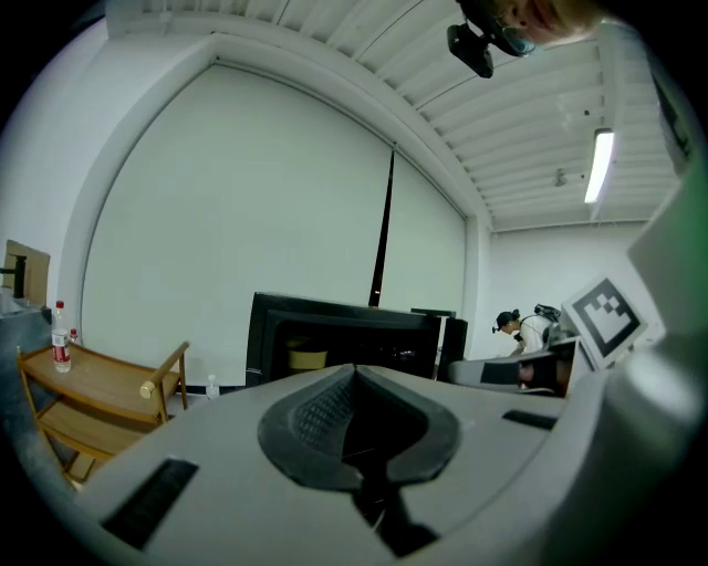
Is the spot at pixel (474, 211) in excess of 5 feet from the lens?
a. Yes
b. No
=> a
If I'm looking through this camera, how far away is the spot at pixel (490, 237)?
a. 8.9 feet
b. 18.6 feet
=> a
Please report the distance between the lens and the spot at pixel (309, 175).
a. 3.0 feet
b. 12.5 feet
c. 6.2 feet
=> a
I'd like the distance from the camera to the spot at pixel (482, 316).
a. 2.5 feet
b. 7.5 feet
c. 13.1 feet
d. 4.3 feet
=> b
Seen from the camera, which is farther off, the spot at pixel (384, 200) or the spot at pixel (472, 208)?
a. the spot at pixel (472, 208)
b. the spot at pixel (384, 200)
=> a
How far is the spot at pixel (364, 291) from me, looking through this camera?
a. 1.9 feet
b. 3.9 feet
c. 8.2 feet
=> b
